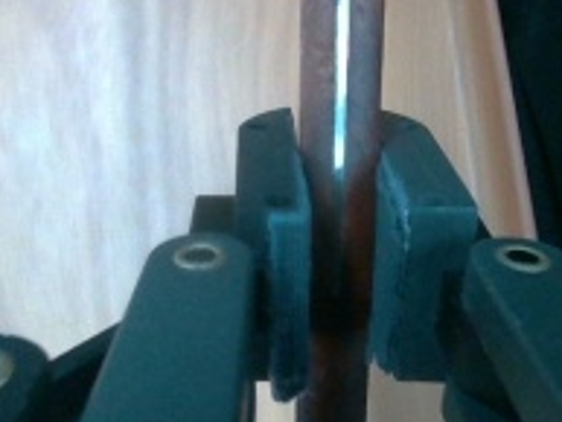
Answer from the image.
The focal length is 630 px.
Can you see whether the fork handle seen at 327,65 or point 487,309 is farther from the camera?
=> the fork handle seen at 327,65
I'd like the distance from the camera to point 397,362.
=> 90 millimeters
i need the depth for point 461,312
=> 83 millimeters
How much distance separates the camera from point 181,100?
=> 170 millimeters
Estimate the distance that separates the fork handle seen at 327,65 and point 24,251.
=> 103 millimeters
